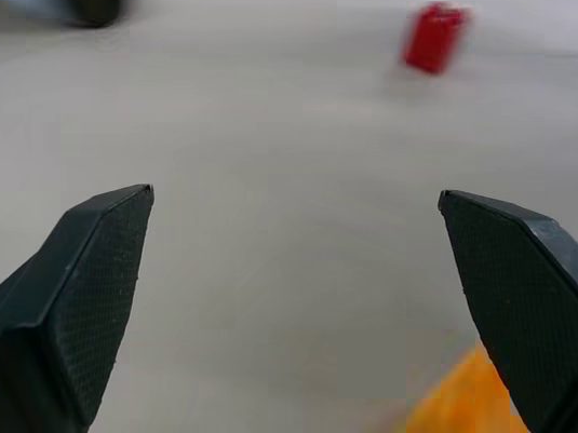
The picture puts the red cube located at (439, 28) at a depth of 11 inches.
